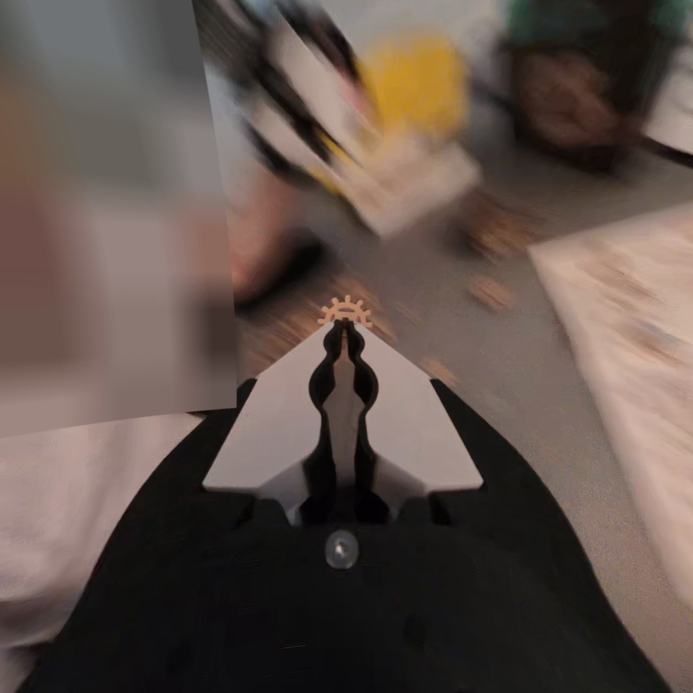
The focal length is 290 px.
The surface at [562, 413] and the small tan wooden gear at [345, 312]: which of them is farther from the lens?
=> surface at [562, 413]
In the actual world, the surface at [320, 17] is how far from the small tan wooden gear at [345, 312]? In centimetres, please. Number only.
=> 20.7
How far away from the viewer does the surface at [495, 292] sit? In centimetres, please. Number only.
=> 31.2
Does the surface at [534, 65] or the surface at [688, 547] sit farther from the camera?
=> surface at [534, 65]
